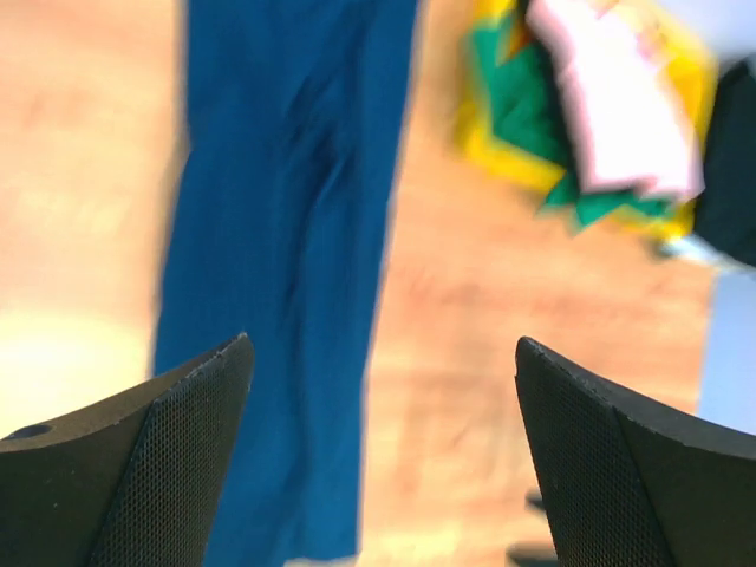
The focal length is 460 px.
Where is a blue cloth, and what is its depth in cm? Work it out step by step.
Location: (298, 82)
Edge pixels: (164, 269), (377, 289)
Span in the image = √((377 - 164)² + (289 - 269)²) = 214 px
Physical span ≈ 18.0 cm
Distance from the camera = focal length × physical span / span in the image = 460 × 18.0 / 214 = 38.7 cm
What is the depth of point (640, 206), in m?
0.516
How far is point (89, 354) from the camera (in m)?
0.328
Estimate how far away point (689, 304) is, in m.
0.703
